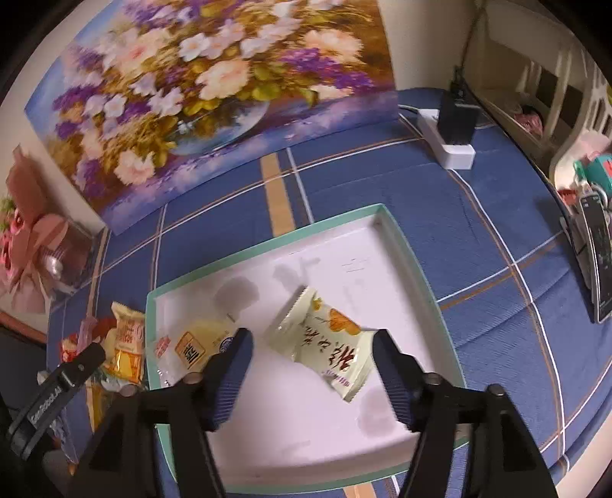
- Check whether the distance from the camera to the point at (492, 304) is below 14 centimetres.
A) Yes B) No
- B
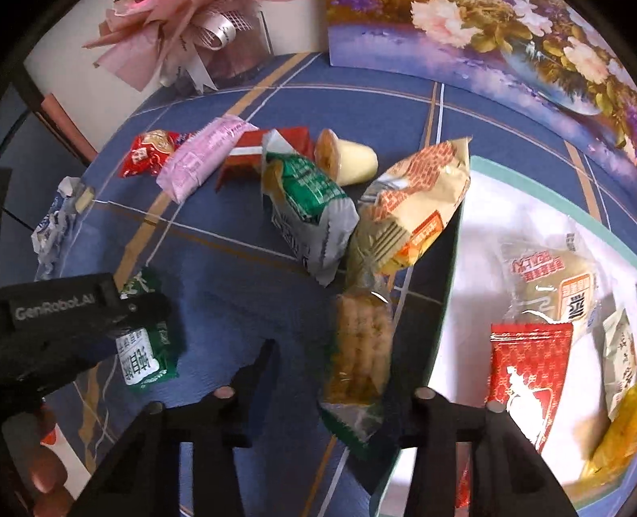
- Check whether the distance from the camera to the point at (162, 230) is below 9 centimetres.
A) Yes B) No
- B
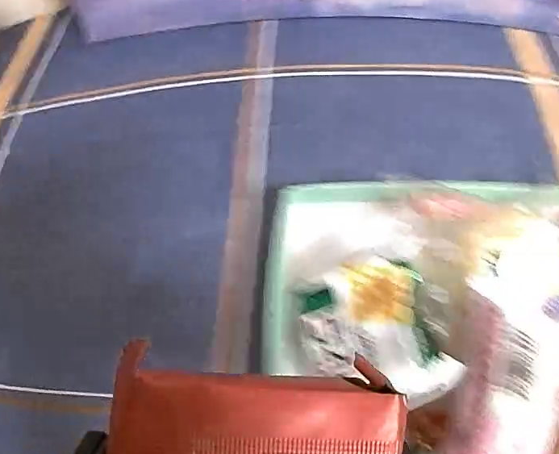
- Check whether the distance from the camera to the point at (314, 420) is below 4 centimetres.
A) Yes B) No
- B
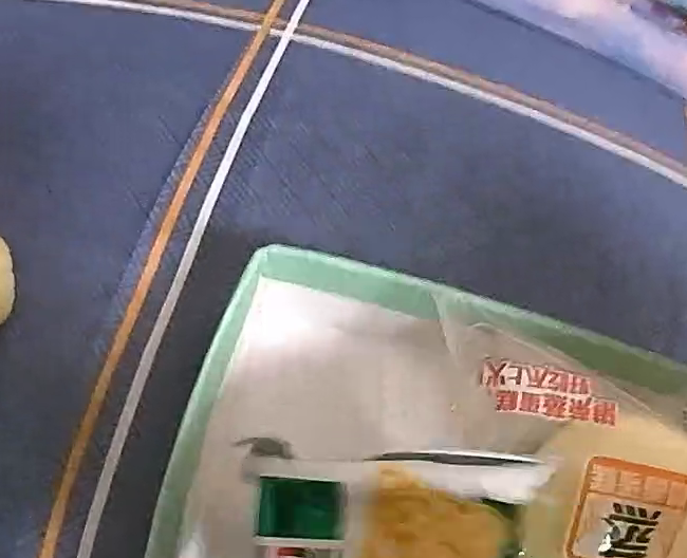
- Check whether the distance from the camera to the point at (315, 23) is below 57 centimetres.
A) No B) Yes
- B
